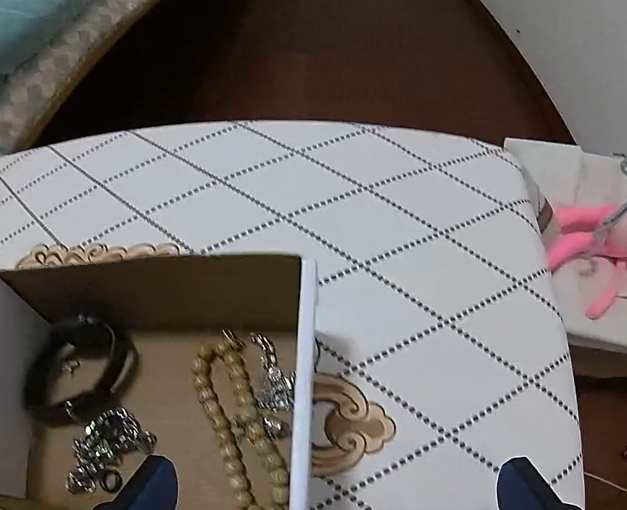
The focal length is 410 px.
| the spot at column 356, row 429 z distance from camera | 19.9 centimetres |
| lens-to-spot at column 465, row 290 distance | 24.7 centimetres |
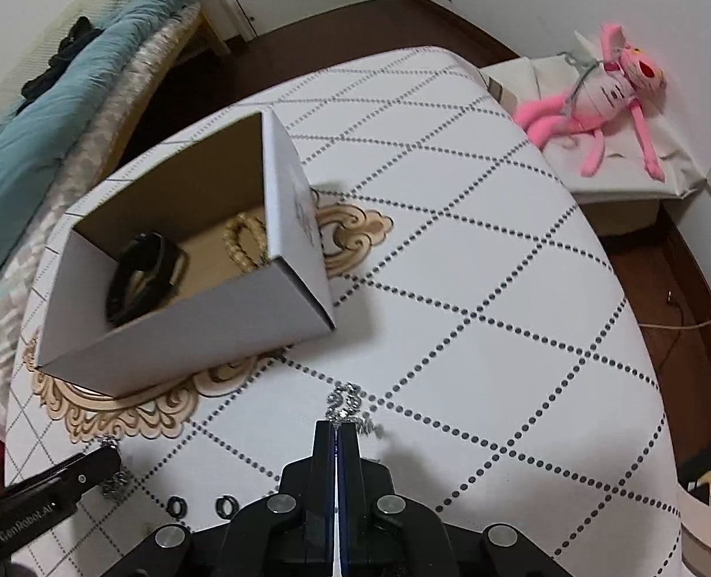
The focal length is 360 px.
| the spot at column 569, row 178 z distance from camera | 48.3 centimetres |
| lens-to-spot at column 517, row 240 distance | 18.7 centimetres |
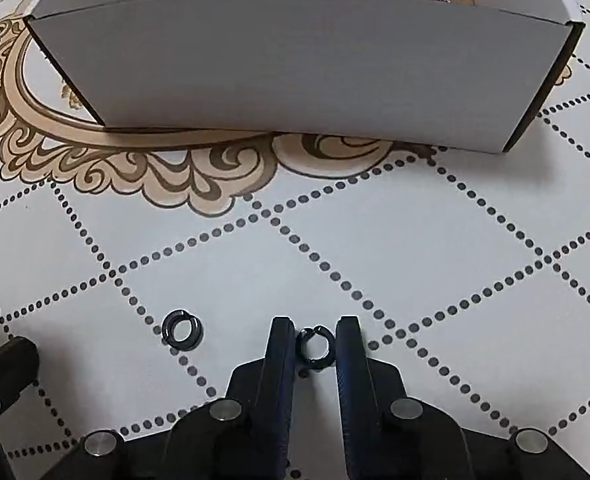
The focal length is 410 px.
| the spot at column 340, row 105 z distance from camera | 13.6 centimetres |
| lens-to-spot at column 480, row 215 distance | 13.9 centimetres |
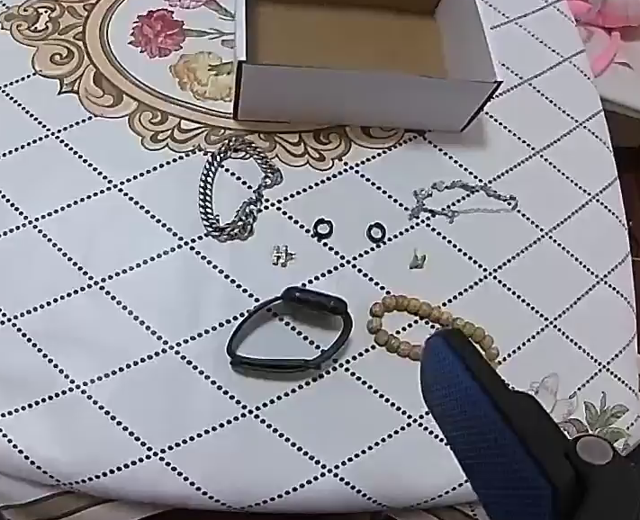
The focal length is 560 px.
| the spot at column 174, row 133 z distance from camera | 36.5 centimetres |
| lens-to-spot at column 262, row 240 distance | 35.8 centimetres |
